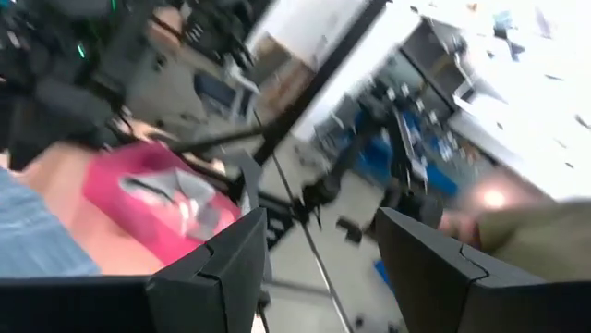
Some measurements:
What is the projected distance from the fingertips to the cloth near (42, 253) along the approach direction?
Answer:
18.9cm
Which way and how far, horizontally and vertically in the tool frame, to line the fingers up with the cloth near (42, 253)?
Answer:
30.4cm left, 15.2cm down
